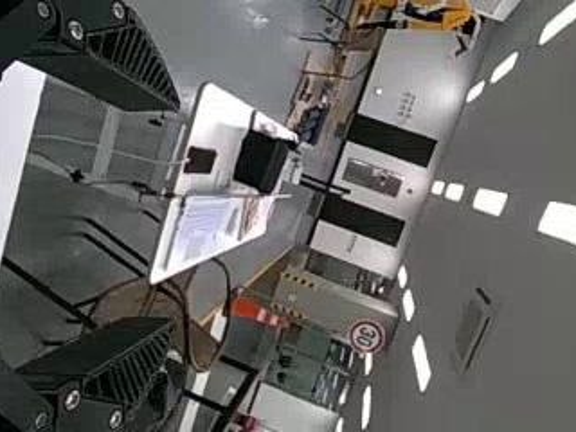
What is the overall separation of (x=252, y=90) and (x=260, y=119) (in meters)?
1.835

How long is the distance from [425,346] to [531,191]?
105.59 inches

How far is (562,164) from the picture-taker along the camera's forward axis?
3276 mm

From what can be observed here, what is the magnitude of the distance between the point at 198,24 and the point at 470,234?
4.471 m

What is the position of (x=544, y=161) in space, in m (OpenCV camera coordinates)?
(2.563, -0.551, 3.676)

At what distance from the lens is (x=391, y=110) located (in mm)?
9367

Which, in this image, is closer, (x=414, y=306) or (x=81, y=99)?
(x=81, y=99)

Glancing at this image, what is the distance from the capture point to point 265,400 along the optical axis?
10.358 m

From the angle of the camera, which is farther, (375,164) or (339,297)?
(375,164)

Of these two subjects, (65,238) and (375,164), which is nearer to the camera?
(65,238)

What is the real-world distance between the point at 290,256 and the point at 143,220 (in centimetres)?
705.8

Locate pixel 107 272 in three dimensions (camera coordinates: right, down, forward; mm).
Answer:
(-988, 312, 2217)

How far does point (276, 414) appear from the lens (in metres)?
10.178

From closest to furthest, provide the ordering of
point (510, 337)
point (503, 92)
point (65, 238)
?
point (65, 238)
point (510, 337)
point (503, 92)

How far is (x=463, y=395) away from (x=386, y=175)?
670.4 centimetres

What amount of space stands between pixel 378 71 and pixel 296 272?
5250 millimetres

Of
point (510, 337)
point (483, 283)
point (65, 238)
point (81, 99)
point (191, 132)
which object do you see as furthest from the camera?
point (483, 283)

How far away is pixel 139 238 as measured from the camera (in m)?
2.402

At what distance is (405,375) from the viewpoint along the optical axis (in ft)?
18.870

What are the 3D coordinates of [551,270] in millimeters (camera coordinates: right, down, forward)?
(2018, 422, 2813)

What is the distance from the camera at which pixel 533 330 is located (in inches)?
108.70

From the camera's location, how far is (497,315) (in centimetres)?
346.3

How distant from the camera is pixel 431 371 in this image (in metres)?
4.714
